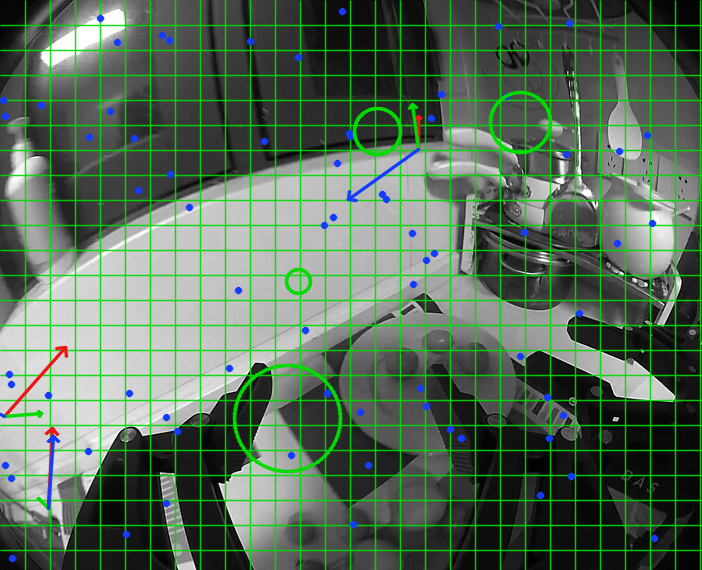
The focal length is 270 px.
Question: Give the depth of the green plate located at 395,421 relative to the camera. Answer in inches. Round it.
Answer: Somewhere near 11 inches.

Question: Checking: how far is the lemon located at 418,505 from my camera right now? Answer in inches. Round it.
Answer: It's roughly 7 inches from the lens.

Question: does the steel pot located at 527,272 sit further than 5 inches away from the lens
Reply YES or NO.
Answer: YES

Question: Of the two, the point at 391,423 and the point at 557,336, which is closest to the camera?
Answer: The point at 391,423 is the nearer one.

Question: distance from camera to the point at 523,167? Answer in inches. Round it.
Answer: Approximately 13 inches.

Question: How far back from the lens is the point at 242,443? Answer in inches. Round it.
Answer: The camera is 3 inches from the point at 242,443.

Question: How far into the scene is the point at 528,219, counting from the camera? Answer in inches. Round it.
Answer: Around 14 inches.

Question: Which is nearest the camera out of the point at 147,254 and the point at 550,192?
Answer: It looks like the point at 147,254 is nearer.

